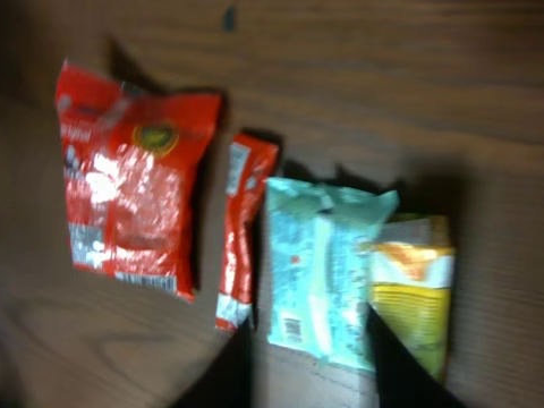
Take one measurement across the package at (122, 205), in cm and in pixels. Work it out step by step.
Real span ≈ 13.3 cm
Edge pixels: (112, 276), (139, 92)
Span in pixels = √((139 − 112)² + (276 − 92)²) = 186 px
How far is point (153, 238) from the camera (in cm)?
25.8
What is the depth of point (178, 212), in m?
0.252
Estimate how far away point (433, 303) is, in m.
0.181
